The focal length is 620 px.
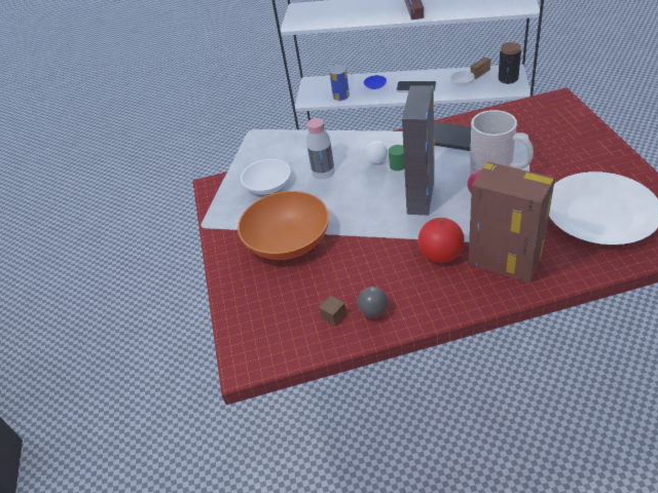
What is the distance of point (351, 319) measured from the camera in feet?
3.039

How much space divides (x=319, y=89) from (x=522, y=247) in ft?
5.640

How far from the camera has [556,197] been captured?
103.7cm

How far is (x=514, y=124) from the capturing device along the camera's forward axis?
106.2 centimetres

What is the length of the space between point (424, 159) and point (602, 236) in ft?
1.008

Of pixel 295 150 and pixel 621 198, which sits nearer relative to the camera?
pixel 621 198

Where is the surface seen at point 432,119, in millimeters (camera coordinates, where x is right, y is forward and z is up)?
(170, 1010, 208)

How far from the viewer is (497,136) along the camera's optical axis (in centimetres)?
103.7

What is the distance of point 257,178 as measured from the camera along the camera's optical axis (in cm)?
119.3

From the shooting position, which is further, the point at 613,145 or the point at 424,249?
the point at 613,145

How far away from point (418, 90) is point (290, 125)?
195.4 cm

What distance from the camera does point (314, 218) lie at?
107.5 centimetres

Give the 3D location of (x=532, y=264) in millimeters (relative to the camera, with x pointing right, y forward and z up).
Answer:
(298, 902, -26)

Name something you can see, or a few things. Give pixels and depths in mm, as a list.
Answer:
- ball [372, 302]: 892 mm
- cylinder [396, 157]: 1143 mm
- bowl [265, 176]: 1197 mm

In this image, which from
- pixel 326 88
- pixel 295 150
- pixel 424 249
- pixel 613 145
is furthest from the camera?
pixel 326 88

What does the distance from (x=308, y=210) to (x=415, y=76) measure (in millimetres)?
1533

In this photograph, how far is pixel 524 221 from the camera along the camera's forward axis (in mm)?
855

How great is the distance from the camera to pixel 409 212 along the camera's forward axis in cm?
107.0
